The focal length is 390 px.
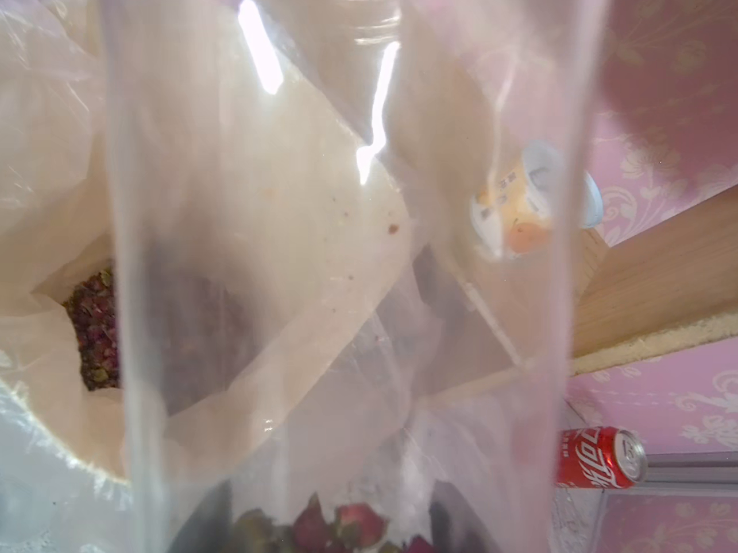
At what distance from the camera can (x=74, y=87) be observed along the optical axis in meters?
0.183

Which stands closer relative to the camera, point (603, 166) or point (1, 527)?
point (1, 527)

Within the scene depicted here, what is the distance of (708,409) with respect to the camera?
54.1 cm

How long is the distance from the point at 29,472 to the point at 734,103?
0.537 meters

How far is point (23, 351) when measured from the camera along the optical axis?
11.7 cm

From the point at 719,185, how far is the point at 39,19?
0.543 meters

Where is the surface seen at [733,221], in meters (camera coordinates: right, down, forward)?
(0.257, -0.036, 0.307)

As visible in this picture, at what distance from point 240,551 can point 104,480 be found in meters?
0.073

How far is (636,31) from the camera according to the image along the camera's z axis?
38.2cm

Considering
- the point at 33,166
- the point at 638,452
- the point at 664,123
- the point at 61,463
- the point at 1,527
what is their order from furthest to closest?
the point at 638,452 → the point at 664,123 → the point at 1,527 → the point at 33,166 → the point at 61,463

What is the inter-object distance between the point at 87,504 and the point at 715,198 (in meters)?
0.472

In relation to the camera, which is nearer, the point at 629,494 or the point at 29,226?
the point at 29,226

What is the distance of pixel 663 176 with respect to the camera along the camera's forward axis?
430 millimetres

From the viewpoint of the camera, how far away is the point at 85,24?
18.1 centimetres

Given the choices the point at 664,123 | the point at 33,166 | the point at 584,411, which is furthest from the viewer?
the point at 584,411

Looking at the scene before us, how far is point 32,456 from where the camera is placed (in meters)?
0.109

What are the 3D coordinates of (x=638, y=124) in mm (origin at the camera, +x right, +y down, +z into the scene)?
(263, -139, 418)

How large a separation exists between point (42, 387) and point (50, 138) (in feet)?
0.405

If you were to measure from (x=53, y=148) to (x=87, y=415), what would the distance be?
130 mm

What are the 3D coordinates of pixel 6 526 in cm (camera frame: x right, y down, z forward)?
(-28.4, 18.3, 26.7)

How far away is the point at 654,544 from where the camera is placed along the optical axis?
0.567 meters

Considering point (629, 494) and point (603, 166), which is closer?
point (603, 166)

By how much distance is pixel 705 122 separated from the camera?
1.287 ft
